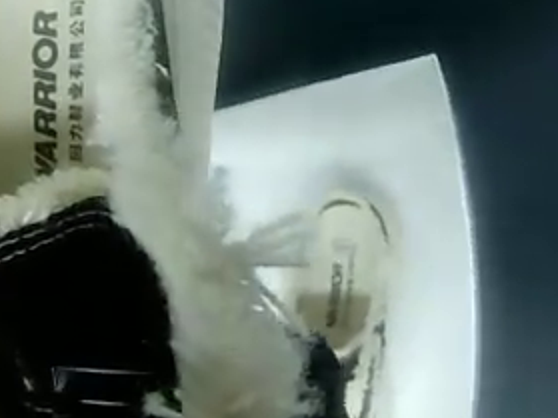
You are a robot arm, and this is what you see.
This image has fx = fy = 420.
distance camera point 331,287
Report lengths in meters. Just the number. 0.321
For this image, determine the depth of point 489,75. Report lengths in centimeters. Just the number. 28.5
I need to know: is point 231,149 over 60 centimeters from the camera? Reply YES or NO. NO
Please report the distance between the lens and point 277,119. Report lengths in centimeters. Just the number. 36.7
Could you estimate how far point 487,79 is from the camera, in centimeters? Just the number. 28.6
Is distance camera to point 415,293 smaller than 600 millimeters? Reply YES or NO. YES
